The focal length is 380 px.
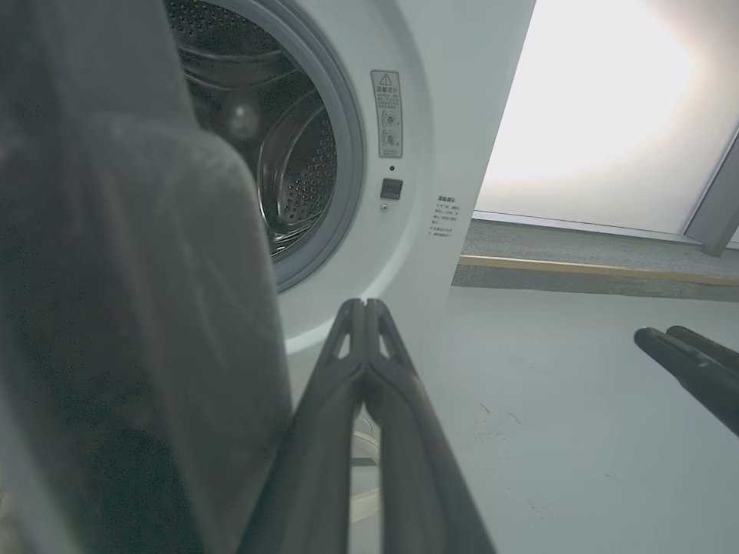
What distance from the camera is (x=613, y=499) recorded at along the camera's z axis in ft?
2.16

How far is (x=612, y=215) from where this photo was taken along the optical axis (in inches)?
61.17

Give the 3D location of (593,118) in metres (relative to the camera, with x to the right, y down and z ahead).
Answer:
(0.816, -0.579, 1.350)

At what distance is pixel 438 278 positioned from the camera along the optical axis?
1.495 ft

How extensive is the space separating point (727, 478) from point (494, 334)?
0.56 m

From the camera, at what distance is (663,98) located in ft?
4.22

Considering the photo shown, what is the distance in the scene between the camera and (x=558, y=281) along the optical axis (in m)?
1.34

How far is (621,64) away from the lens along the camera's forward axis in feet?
4.07

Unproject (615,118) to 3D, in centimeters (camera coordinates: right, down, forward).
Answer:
(89.4, -57.6, 134.5)

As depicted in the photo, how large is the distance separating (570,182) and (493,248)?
19.86 inches

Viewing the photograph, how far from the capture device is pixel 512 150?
4.656ft

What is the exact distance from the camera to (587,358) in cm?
102.6

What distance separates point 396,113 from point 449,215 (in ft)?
0.40

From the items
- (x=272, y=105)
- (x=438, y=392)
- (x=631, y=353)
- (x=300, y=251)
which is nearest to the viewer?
(x=300, y=251)

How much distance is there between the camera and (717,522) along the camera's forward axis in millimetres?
639

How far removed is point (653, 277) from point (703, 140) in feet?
1.80

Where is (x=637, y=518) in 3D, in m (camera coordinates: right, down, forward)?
(0.453, 0.412, 0.629)

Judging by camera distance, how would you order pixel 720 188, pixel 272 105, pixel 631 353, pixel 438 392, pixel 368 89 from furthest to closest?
pixel 720 188 → pixel 631 353 → pixel 438 392 → pixel 272 105 → pixel 368 89

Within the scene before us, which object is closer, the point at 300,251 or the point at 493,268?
the point at 300,251

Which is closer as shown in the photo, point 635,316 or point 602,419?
point 602,419

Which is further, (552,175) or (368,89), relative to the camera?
(552,175)

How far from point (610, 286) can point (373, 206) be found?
131.3 centimetres

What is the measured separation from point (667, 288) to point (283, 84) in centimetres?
154.4
